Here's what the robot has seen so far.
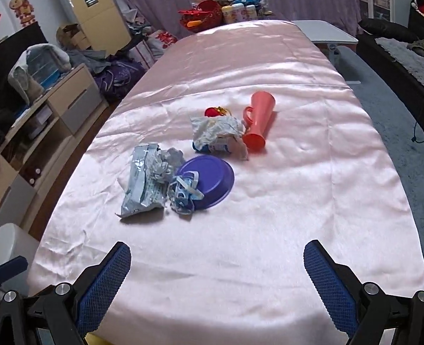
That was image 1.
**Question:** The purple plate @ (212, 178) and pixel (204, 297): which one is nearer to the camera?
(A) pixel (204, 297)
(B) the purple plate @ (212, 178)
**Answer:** (A)

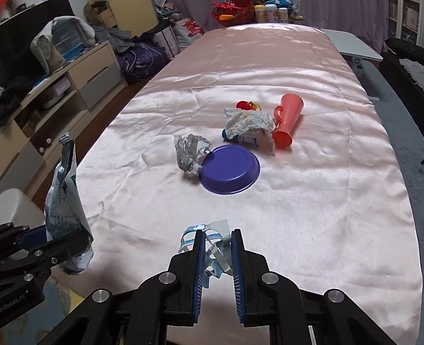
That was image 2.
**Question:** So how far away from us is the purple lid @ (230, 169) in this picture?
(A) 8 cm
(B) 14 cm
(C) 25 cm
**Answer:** (C)

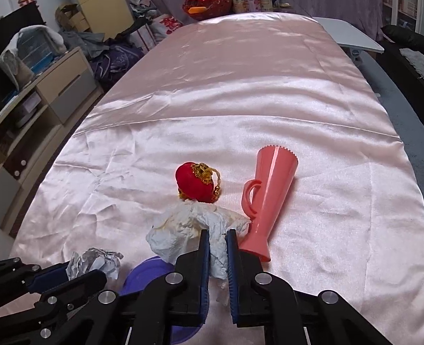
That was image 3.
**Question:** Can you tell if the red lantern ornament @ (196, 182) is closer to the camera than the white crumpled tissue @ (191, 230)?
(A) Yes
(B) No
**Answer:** (B)

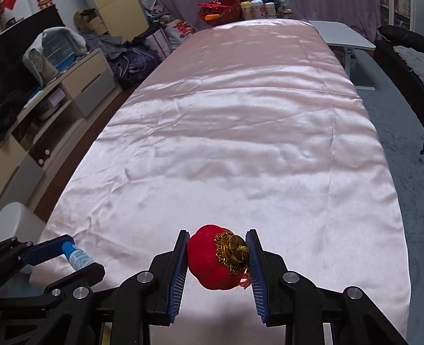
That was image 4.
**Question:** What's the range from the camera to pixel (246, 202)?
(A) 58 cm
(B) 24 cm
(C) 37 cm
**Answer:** (B)

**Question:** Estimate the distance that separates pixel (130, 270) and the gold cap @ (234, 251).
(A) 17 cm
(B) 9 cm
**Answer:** (A)

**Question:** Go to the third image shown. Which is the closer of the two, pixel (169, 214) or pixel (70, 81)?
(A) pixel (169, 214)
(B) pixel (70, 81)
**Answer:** (A)

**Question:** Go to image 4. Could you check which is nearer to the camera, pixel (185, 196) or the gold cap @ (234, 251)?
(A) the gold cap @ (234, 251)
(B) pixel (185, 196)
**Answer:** (A)

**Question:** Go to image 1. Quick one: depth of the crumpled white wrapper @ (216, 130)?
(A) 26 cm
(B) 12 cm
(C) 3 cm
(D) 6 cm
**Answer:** (A)

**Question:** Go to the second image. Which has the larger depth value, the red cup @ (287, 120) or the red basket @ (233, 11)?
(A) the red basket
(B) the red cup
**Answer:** (A)

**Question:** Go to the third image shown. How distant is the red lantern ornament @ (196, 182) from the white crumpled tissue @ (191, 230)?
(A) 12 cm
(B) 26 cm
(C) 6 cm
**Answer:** (C)

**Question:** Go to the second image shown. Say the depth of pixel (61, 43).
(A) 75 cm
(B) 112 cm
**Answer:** (B)

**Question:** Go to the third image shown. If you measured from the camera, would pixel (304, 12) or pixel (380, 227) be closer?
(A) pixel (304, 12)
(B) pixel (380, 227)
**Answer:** (B)

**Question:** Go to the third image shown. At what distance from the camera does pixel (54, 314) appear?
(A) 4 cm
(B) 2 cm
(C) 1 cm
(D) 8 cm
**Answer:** (D)

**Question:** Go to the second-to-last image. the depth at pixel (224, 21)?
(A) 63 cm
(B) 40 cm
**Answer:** (A)

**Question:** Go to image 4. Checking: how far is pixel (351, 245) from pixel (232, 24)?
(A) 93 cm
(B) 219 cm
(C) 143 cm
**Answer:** (A)

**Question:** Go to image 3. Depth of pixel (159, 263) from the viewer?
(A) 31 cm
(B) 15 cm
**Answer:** (B)

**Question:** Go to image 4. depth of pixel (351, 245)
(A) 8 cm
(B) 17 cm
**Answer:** (B)

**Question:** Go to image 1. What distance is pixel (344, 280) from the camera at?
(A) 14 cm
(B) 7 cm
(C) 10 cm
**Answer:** (B)

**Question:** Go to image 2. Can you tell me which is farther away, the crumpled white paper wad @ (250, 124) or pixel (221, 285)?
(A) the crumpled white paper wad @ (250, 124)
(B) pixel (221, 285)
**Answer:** (A)

